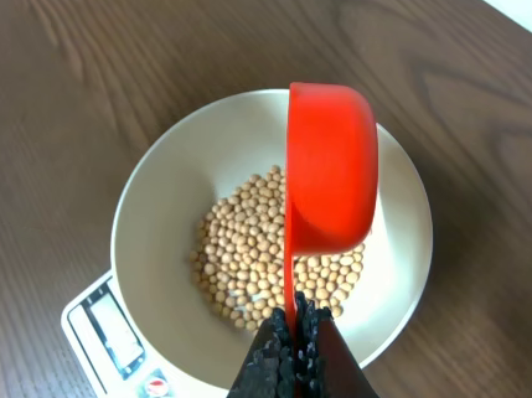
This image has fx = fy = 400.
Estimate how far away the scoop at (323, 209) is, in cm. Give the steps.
Real size ≈ 2.4 cm
Endpoints: (286, 209), (374, 211)
Size in the image = √((374 − 286)² + (211 − 209)²) = 88 px
Depth = focal length × real size ÷ size in the image = 400 × 2.4 ÷ 88 = 10.9 cm
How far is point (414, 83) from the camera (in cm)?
35.5
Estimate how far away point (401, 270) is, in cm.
21.5
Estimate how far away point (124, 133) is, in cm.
36.4
